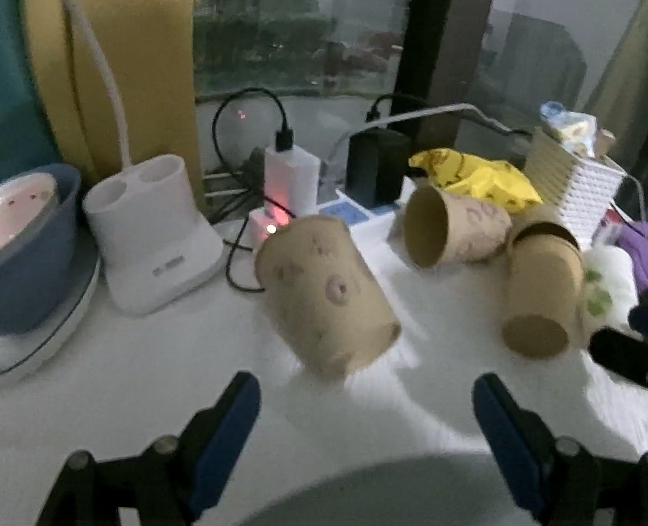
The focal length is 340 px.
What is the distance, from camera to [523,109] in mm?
469

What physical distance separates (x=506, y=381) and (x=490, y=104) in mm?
438

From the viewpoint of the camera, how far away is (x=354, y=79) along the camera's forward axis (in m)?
0.382

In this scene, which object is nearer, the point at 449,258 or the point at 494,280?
the point at 449,258

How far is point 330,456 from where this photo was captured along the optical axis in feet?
0.534

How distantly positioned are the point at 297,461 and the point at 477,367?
140 mm

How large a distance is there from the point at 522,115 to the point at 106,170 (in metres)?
0.614

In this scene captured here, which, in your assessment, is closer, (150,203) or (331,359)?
(331,359)

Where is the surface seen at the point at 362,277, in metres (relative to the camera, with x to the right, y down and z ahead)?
(0.022, 0.008, 0.193)

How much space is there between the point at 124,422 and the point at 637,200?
4.000 feet

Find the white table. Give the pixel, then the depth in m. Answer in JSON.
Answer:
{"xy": [120, 408], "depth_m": 0.168}

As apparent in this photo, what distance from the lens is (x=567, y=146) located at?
0.931 feet

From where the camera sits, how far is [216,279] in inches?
10.26

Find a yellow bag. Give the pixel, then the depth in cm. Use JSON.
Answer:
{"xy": [481, 178], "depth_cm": 29.8}

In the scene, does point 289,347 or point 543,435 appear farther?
point 289,347

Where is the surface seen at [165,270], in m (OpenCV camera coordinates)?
(-0.127, 0.003, 0.246)

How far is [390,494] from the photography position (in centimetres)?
14.3

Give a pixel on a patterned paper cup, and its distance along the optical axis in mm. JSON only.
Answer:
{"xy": [325, 296], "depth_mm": 182}

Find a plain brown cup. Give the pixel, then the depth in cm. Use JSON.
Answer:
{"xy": [544, 288], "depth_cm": 20.0}

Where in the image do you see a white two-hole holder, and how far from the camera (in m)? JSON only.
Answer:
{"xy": [158, 238], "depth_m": 0.248}

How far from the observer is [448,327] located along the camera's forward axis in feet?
0.784

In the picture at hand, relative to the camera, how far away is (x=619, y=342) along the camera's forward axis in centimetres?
10.4

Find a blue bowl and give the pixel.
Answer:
(10, 260)
